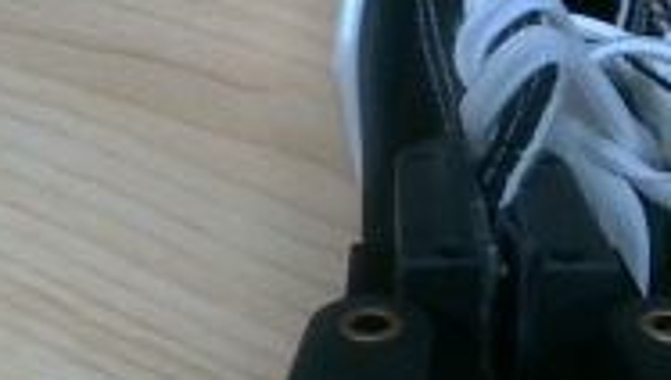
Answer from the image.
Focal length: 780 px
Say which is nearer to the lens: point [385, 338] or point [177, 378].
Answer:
Point [385, 338].
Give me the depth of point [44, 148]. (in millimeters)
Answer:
Roughly 210 mm.
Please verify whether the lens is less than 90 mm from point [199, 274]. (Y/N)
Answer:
N.
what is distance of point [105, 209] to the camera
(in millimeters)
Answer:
Roughly 202 mm.
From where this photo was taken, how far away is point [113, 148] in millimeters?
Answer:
Roughly 209 mm.
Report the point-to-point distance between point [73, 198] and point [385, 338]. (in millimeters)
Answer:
Roughly 150 mm.
